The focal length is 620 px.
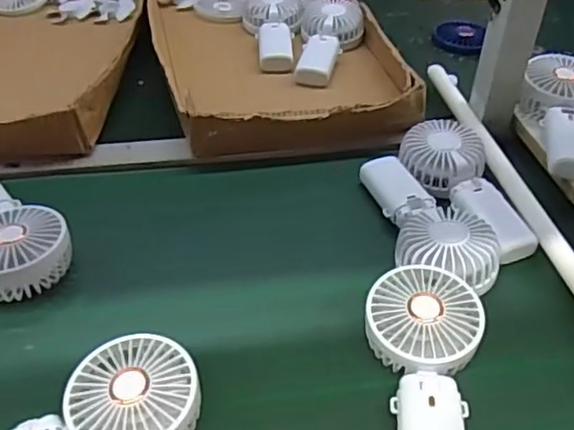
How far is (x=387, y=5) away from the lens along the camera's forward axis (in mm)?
972

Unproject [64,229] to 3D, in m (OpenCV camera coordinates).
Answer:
(-0.193, 0.012, 0.537)

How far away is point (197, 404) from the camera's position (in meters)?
0.437

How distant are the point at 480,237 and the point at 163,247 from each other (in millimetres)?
287

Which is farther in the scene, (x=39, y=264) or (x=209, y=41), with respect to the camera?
(x=209, y=41)

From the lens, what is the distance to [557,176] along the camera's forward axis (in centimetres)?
61.5

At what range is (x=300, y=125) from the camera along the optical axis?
0.659m

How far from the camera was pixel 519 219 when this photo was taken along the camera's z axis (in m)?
0.583

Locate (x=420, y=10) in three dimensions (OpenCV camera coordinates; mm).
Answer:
(210, -323, 967)

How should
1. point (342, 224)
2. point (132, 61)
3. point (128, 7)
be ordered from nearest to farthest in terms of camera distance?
point (342, 224)
point (132, 61)
point (128, 7)

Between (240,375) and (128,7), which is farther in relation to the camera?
(128,7)

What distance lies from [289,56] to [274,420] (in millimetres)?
486

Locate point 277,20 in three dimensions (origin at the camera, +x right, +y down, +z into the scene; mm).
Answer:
(-14, -270, 854)

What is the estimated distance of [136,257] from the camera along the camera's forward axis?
0.572 metres

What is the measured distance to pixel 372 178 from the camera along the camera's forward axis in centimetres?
63.0

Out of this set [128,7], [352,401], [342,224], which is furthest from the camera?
[128,7]

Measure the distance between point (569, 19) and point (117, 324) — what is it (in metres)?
0.806

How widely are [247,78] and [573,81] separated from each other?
1.252 ft

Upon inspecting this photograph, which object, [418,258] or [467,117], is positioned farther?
[467,117]

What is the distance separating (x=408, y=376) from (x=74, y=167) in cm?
41.1

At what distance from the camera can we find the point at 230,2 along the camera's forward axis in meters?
0.939

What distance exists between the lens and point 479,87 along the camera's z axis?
68.7cm

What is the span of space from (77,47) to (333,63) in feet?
1.132
